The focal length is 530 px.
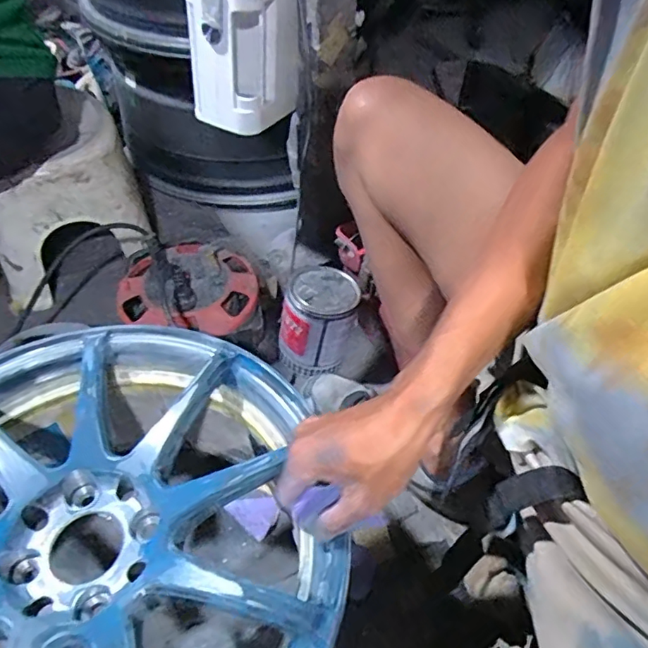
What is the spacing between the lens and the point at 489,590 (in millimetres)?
583

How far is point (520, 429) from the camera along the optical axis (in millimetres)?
372

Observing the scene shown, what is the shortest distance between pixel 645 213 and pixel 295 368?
1.945ft

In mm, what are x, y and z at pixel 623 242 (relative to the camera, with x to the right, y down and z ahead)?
(135, -37, 240)

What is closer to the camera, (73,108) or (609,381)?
(609,381)

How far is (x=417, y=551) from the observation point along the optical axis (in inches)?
24.52

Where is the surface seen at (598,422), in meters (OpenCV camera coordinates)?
(0.125, 0.045, 0.242)

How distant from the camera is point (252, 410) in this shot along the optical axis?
21.64 inches

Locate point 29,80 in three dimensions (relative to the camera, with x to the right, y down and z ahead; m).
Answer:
(-0.347, -0.288, 0.616)

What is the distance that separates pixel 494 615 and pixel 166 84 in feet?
2.957

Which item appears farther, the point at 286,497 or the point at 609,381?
the point at 286,497

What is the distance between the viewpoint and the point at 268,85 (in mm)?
635

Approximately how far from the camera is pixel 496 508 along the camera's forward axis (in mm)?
384

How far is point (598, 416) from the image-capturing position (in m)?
0.241

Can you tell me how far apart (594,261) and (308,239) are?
2.081ft

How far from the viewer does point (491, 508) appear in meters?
0.387

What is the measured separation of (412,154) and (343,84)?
236 millimetres

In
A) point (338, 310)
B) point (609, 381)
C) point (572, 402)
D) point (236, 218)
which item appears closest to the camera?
point (609, 381)

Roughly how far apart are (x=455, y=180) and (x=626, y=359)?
0.276 meters

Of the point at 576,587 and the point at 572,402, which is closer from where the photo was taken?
the point at 572,402

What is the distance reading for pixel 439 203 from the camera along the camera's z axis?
0.468m

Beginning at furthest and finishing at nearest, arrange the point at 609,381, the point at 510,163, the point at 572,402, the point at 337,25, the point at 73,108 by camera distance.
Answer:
the point at 73,108 > the point at 337,25 > the point at 510,163 > the point at 572,402 > the point at 609,381

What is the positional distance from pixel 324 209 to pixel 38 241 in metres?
0.428
